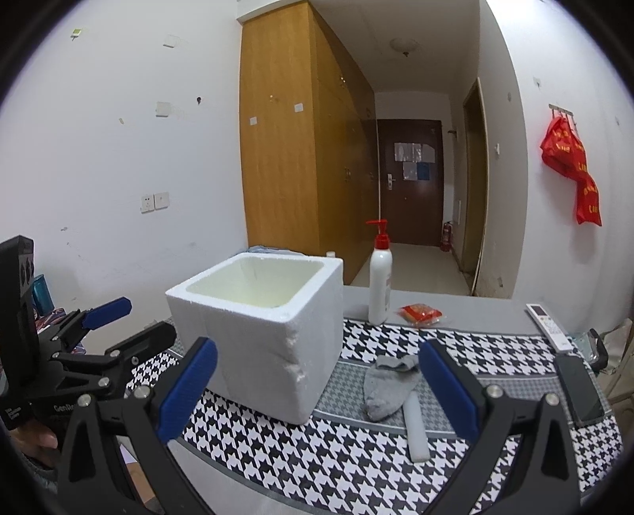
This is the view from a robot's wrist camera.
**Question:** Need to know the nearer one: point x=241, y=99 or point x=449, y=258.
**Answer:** Point x=241, y=99.

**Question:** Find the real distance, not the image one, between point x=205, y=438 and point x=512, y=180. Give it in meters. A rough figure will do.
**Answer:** Around 1.8 m.

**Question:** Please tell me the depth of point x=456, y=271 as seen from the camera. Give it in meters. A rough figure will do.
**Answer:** Around 2.6 m.

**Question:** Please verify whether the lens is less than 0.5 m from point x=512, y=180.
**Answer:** Nope.

